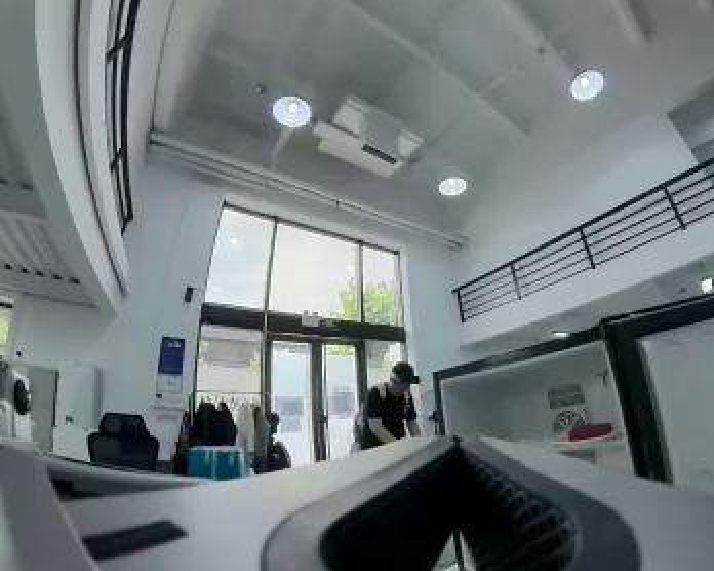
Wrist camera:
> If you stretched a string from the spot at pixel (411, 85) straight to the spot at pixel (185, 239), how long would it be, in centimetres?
roughly 382 centimeters
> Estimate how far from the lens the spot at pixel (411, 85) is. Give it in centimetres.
roughly 415 centimeters
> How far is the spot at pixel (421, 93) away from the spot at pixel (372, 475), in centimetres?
roughly 519 centimeters
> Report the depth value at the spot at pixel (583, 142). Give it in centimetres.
roughly 377 centimeters
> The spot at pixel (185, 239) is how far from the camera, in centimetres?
roughly 423 centimeters
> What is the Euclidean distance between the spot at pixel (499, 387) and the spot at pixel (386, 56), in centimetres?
roughly 464 centimeters
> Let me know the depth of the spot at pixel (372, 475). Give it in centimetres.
roughly 8 centimeters
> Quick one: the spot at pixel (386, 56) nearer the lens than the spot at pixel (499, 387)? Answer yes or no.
no
